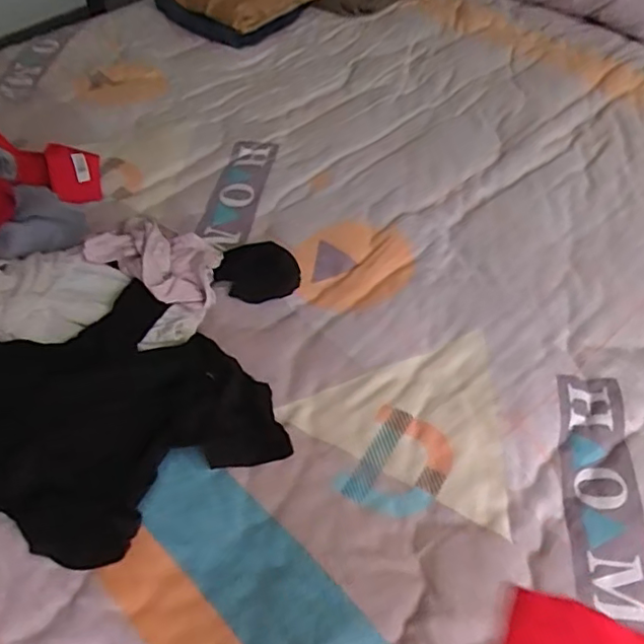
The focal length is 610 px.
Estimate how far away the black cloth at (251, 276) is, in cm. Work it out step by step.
Opposite edges: (213, 272), (301, 272)
Real span ≈ 10.8 cm
Span in pixels = 301 − 213 = 88 px
Distance = focal length × real span ÷ span in pixels = 610 × 10.8 ÷ 88 = 74.9 cm
